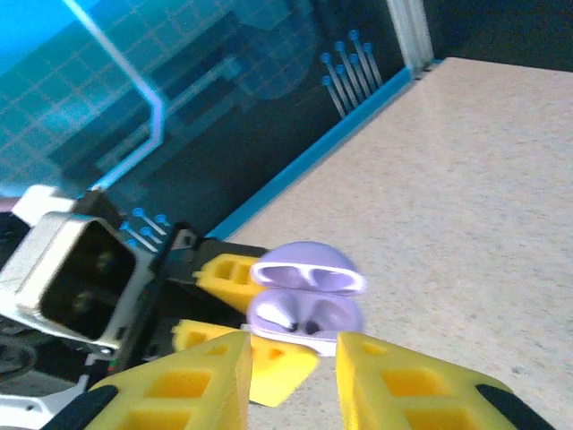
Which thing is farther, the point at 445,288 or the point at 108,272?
the point at 445,288

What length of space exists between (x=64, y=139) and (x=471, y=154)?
631 millimetres

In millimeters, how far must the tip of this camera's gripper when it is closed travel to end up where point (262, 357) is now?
61

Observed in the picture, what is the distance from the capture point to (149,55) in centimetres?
54.9

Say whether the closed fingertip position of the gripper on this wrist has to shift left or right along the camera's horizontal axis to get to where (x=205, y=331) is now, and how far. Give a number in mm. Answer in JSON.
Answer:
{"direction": "left", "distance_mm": 38}

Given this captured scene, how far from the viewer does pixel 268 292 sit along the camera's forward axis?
14.8 centimetres

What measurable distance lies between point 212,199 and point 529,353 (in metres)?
0.566

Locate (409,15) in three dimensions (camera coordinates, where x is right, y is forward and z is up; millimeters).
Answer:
(246, 702, 411)

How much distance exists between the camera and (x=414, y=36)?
2.401 ft

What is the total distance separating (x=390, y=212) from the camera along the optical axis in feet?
1.746

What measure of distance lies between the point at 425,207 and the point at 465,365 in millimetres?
224

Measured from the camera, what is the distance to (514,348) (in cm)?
34.9

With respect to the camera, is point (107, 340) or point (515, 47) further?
point (515, 47)

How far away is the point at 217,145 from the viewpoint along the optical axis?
2.186ft

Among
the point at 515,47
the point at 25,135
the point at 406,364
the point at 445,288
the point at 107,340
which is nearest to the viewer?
the point at 406,364

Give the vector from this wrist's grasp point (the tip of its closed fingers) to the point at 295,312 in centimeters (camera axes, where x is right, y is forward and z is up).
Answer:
(0.2, 5.1, -0.4)

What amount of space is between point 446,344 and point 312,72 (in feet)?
1.775

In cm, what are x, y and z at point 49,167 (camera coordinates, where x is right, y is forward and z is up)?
(-38.0, 55.3, 8.2)

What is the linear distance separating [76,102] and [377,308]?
0.533 m

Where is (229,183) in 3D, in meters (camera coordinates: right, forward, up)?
(-0.118, 0.715, 0.072)

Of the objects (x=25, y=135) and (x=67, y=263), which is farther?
(x=25, y=135)

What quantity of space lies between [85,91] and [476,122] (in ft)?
2.030

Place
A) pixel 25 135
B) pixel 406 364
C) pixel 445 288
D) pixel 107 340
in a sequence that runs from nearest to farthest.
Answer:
pixel 406 364 < pixel 107 340 < pixel 445 288 < pixel 25 135

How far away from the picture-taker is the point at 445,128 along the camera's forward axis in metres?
0.591

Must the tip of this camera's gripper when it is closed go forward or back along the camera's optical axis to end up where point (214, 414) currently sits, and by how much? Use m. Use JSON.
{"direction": "back", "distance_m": 0.037}

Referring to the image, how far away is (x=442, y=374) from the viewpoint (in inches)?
2.61

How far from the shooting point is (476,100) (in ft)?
1.959
